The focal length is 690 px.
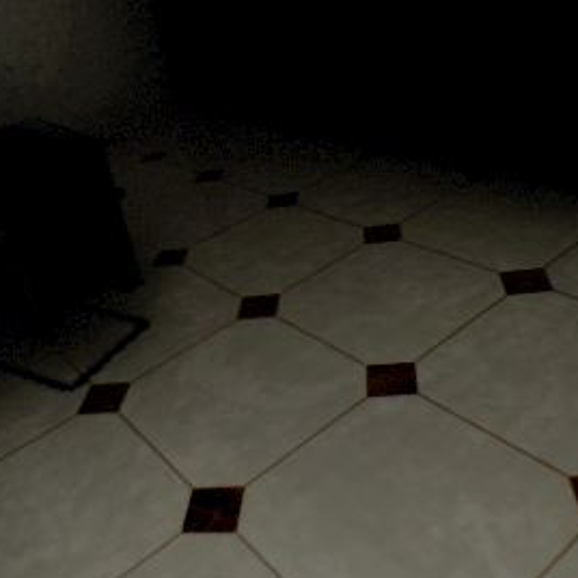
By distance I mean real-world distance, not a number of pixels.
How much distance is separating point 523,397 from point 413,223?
4.21 ft

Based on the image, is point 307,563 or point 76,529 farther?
point 76,529

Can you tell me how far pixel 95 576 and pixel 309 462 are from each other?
689mm

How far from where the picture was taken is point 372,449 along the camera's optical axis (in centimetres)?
216

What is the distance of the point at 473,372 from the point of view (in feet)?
7.81

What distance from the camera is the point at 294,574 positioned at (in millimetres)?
1837

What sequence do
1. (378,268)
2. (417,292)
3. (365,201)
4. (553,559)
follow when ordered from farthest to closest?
(365,201), (378,268), (417,292), (553,559)

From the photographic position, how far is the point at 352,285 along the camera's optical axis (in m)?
2.96

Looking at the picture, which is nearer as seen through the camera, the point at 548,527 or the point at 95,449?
the point at 548,527

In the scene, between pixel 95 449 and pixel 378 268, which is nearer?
pixel 95 449

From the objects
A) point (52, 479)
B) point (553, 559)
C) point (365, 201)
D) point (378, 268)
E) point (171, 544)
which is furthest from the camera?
point (365, 201)

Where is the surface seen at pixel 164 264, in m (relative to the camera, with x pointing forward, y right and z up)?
(3.43, -0.64, 0.13)

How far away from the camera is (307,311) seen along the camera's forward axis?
2852 millimetres

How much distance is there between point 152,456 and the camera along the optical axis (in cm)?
229

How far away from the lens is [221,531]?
199 cm

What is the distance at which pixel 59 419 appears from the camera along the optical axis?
2526 millimetres

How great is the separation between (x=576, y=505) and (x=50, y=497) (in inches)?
60.4

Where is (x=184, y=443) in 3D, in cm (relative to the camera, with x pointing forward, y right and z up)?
(231, -36, -51)

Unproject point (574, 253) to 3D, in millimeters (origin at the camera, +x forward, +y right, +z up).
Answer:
(2880, 1134, 153)

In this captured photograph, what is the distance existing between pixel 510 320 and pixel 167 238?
1.87m

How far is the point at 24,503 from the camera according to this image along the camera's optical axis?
219cm

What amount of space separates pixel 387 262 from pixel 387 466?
1183 mm

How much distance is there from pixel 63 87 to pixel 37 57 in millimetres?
302
